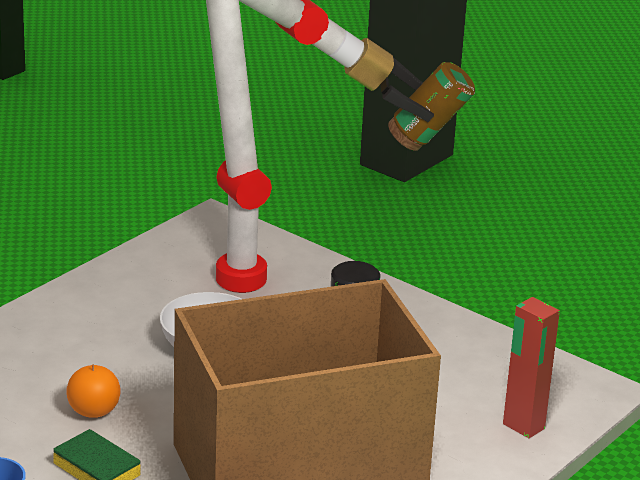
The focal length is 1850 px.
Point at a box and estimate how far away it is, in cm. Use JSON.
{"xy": [530, 367], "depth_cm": 256.6}
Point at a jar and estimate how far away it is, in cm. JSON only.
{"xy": [435, 99], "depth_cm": 294.7}
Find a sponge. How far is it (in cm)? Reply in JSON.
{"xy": [95, 458], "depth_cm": 248.6}
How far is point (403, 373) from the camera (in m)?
2.38
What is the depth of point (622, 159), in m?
5.47
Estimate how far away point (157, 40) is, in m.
6.09
